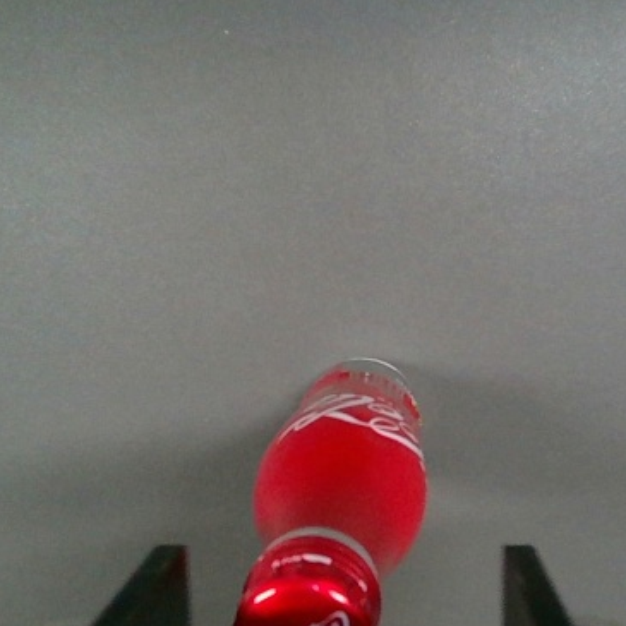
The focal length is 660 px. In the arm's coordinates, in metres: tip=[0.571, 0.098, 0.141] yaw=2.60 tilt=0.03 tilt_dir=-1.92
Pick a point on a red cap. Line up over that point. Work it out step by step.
Red cap: at (311, 601)
Spot straight below the gripper: (336, 567)
Gap right in the image ≈ -0.002 m
Gap up in the image ≈ 0.008 m, ignoring height (the point only appears below the landing spot because of the viewpoint)
Image right, in the arm's axes = (cos(yaw), sin(yaw)) = (cos(2.60), sin(2.60)) = (-0.857, 0.516)
Image up, in the arm's axes = (-sin(yaw), cos(yaw)) = (-0.516, -0.857)
Move = gap right · image right + gap up · image up = -0.002 · (-0.857, 0.516) + 0.008 · (-0.516, -0.857) = (-0.002, -0.008) m
Goal = tip + move = (0.571, 0.098) + (-0.002, -0.008) = (0.569, 0.090) m
Length of the move = √((-0.002)² + (-0.008)²) = 0.008 m
Lined up already (within 0.02 m)? 0.008 < 0.02, so yes
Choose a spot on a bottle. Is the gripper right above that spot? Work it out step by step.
Bottle: at (342, 484)
Spot straight below the gripper: (336, 567)
Gap right in the image ≈ 0.001 m
Gap up in the image ≈ 0.016 m
Image right, in the arm's axes = (cos(yaw), sin(yaw)) = (cos(2.60), sin(2.60)) = (-0.857, 0.516)
Image up, in the arm's axes = (-sin(yaw), cos(yaw)) = (-0.516, -0.857)
Move = gap right · image right + gap up · image up = 0.001 · (-0.857, 0.516) + 0.016 · (-0.516, -0.857) = (-0.009, -0.013) m
Goal = tip + move = (0.571, 0.098) + (-0.009, -0.013) = (0.562, 0.085) m
Length of the move = √((-0.009)² + (-0.013)²) = 0.016 m
Lined up (within 0.02 m)? 0.016 < 0.02, so yes
